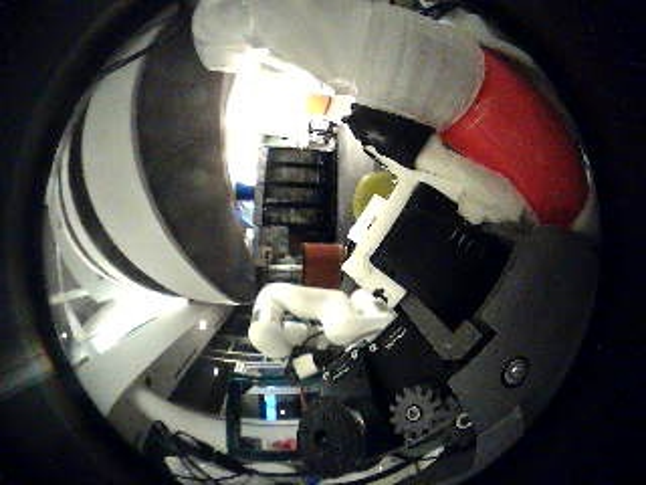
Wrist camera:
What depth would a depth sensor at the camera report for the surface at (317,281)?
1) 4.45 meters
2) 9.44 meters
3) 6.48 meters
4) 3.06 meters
4
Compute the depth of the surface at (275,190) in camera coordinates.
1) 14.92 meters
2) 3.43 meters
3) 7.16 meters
2
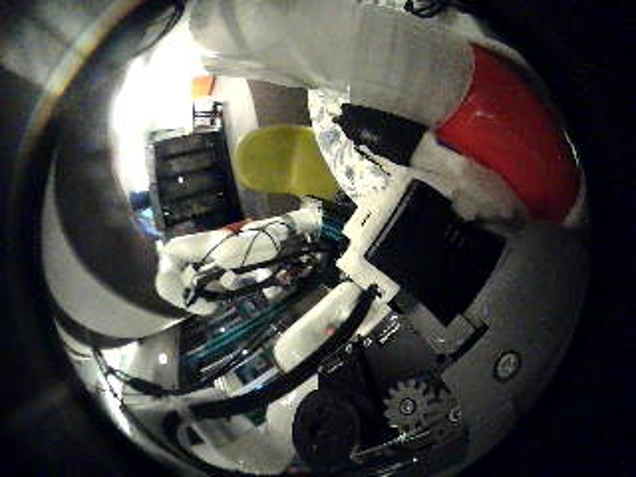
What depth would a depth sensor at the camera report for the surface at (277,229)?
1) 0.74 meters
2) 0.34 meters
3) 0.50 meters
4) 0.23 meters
3
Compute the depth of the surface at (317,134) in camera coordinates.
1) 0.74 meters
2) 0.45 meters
2
